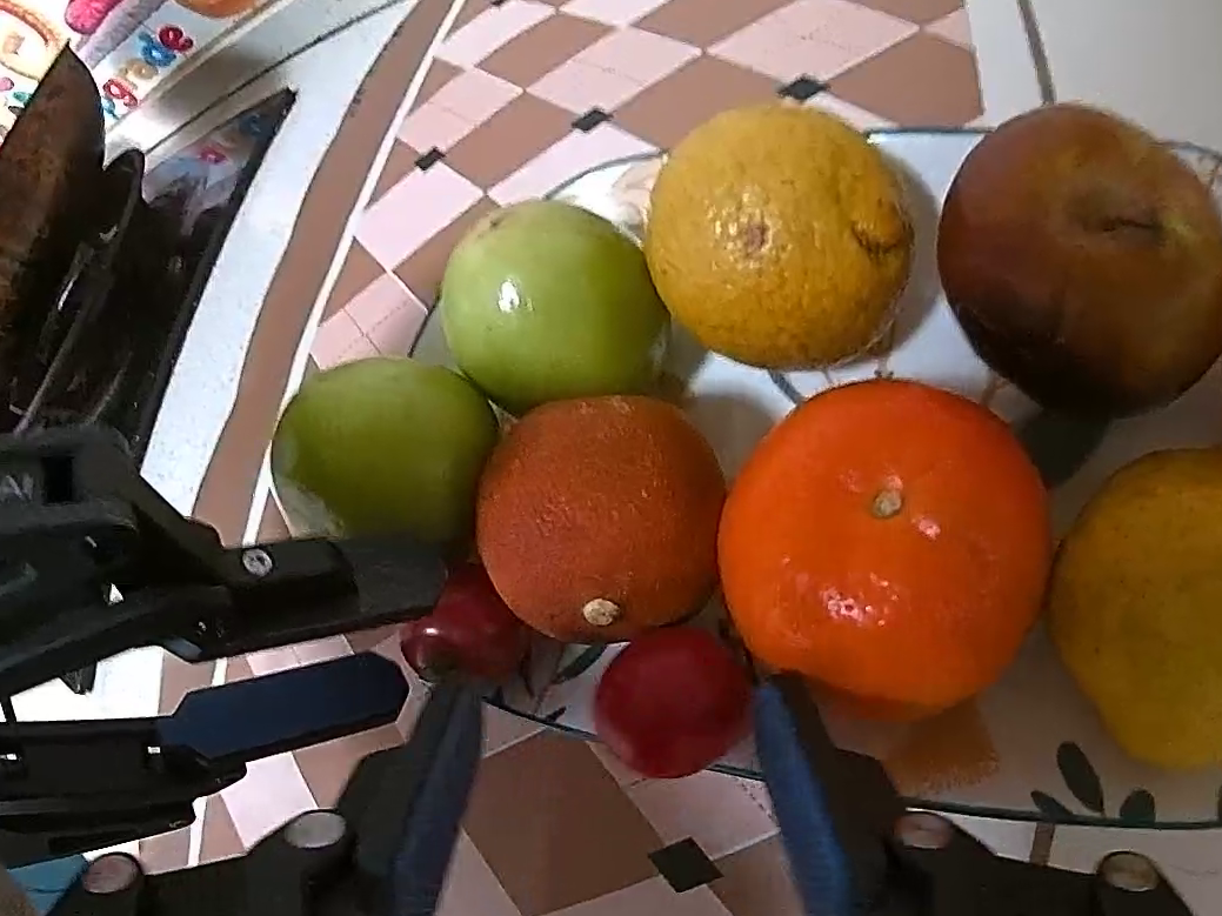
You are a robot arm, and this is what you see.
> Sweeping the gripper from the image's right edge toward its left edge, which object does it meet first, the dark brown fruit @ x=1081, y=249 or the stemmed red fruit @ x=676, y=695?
the dark brown fruit
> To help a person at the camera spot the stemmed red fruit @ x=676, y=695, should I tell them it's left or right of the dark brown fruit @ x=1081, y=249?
left
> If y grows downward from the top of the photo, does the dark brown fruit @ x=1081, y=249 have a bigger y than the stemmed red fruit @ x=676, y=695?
no
